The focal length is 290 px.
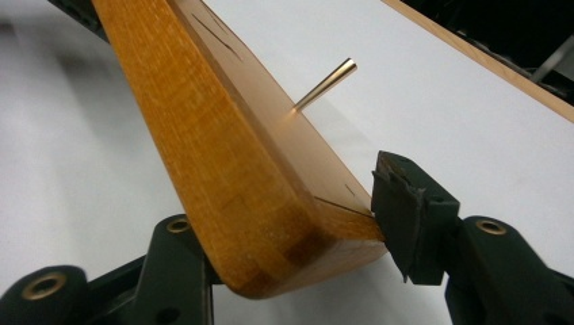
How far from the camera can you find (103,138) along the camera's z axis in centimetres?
16.2

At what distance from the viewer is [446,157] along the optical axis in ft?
0.677

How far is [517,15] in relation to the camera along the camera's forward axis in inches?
52.30

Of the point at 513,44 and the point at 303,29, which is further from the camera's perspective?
the point at 513,44

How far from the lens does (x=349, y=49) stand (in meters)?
0.277

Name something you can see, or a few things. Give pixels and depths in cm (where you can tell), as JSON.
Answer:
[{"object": "block", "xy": [230, 168], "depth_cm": 5.6}, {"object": "peg", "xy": [326, 83]}]

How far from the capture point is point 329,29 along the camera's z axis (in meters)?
0.296

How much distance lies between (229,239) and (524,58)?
179.6 cm

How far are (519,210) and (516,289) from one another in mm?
173

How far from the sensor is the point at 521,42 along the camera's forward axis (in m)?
1.352

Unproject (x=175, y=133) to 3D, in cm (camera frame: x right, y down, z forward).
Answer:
(-2.4, -0.6, 6.3)

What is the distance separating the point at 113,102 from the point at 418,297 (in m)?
0.203

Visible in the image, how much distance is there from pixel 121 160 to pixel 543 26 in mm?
1767

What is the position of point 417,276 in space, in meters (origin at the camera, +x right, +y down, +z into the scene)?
(0.037, 0.032, 0.081)

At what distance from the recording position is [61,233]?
12.8 centimetres

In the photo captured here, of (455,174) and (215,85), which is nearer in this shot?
(215,85)

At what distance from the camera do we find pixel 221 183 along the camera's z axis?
0.057m

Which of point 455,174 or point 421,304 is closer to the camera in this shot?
point 421,304
